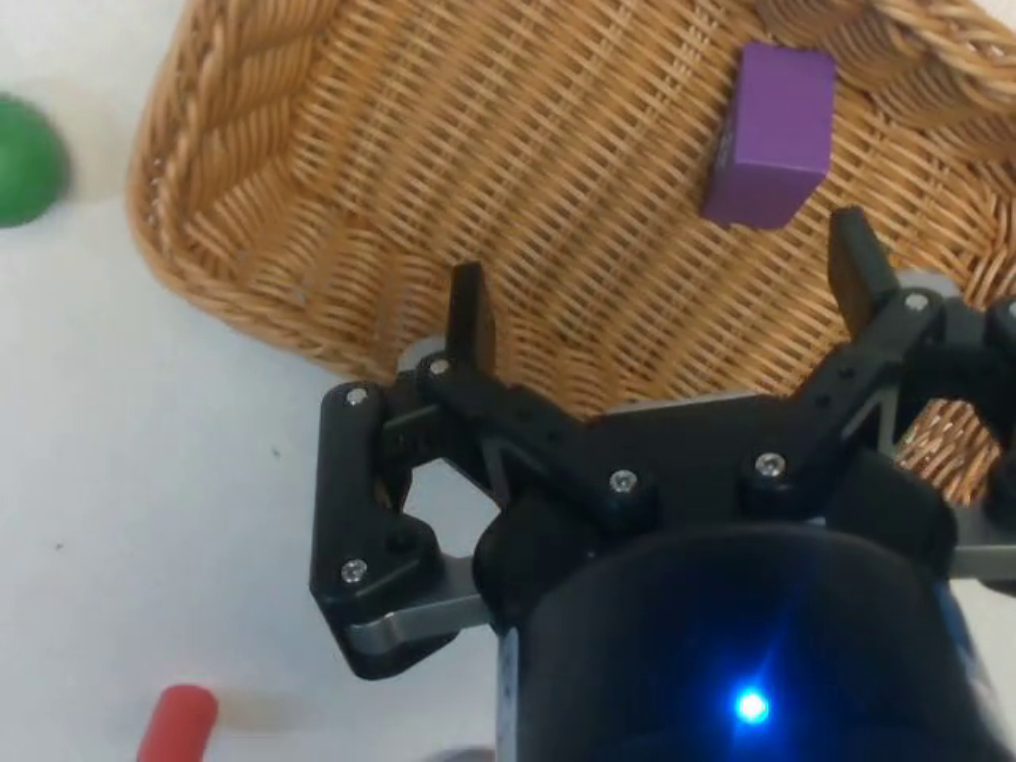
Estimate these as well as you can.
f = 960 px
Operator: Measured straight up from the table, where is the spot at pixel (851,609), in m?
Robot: 0.253
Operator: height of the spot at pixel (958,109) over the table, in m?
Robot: 0.027
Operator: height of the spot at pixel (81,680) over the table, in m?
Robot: 0.000
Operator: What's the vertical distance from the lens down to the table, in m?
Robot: 0.333
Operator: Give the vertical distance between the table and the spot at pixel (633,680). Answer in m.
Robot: 0.260
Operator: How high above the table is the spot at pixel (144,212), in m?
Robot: 0.064
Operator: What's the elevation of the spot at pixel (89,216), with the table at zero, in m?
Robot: 0.000
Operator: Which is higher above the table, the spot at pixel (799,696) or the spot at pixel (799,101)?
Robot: spot at pixel (799,696)
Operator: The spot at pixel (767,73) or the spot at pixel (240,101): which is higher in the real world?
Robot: spot at pixel (240,101)
